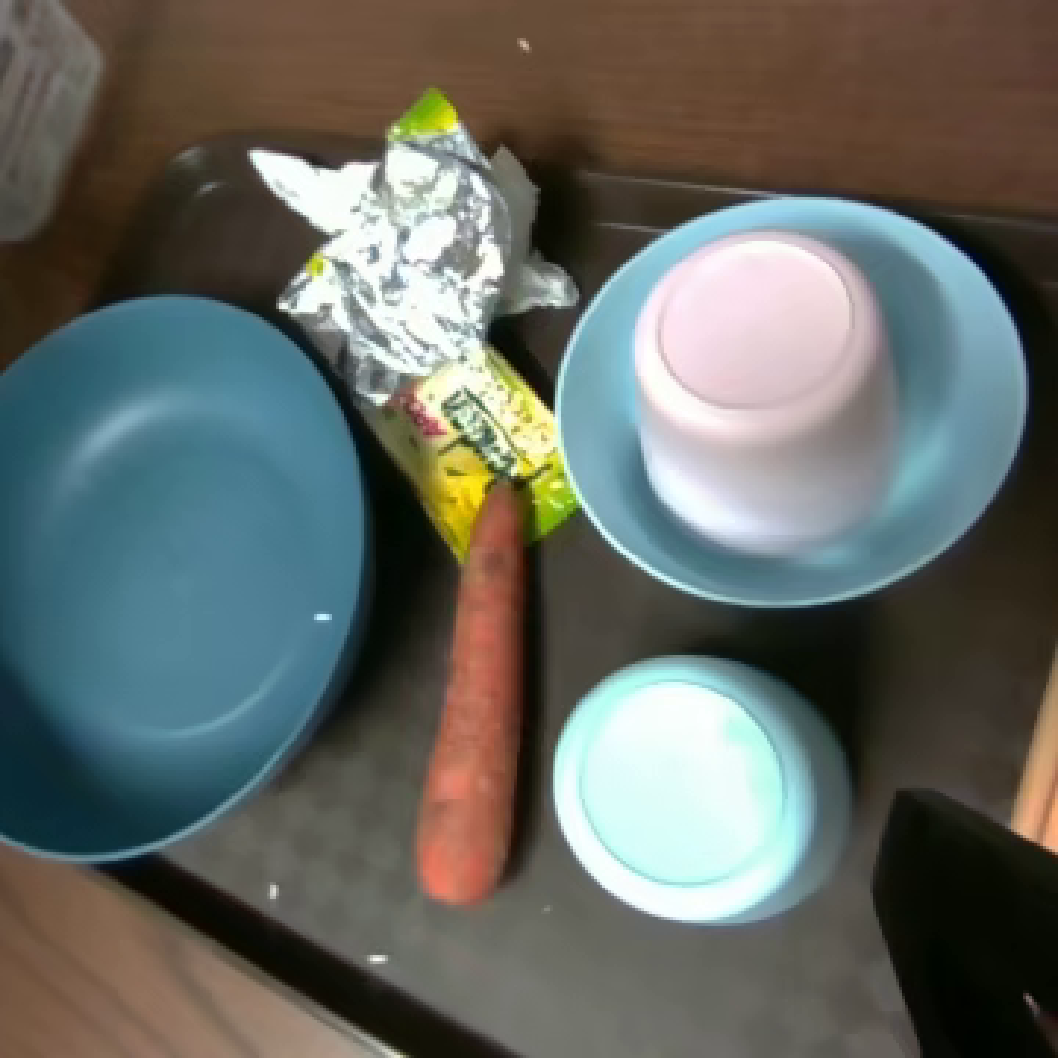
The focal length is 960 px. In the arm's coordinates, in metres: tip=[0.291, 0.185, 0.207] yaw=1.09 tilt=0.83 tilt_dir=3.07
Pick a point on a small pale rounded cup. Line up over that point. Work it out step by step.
Small pale rounded cup: pixel (762, 348)
Spot straight below the gripper: (629, 853)
Error right in the picture ≈ 0.040 m
Error up in the picture ≈ 0.112 m
Picture right, in the arm's axes = (cos(yaw), sin(yaw)) = (cos(1.09), sin(1.09)) = (0.462, 0.887)
Picture up, in the arm's axes = (-sin(yaw), cos(yaw)) = (-0.887, 0.462)
Move = error right × picture right + error up × picture up = 0.040 × (0.462, 0.887) + 0.112 × (-0.887, 0.462) = (-0.081, 0.087) m
New position = tip + move = (0.291, 0.185) + (-0.081, 0.087) = (0.210, 0.272) m
Length of the move = √((-0.081)² + 0.087²) = 0.119 m
Lined up before moving (within 0.02 m)? 0.119 ≥ 0.02, so no
